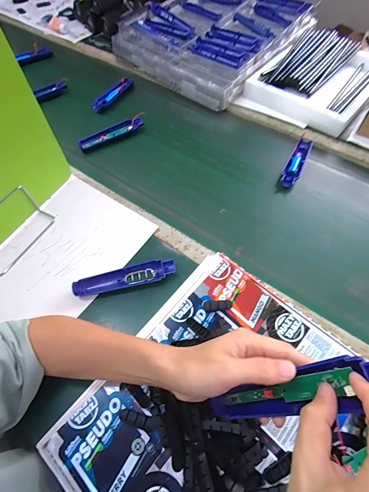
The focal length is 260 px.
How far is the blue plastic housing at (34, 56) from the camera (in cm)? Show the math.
Endpoints: (17, 61), (51, 50)
True span ≈ 11.9 cm
Span in the image = sqrt((51 - 17)^2 + (61 - 50)^2) = 36 px
Depth = focal length * true span / span in the image = 260 * 11.9 / 36 = 85.9 cm
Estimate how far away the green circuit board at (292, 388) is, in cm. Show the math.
Endpoints: (224, 395), (349, 383)
True span ≈ 11.9 cm
Span in the image = sqrt((349 - 224)^2 + (395 - 383)^2) = 126 px
Depth = focal length * true span / span in the image = 260 * 11.9 / 126 = 24.6 cm
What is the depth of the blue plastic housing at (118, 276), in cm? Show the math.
Endpoints: (72, 290), (175, 266)
True span ≈ 18.4 cm
Span in the image = sqrt((175 - 72)^2 + (290 - 266)^2) = 106 px
Depth = focal length * true span / span in the image = 260 * 18.4 / 106 = 45.1 cm
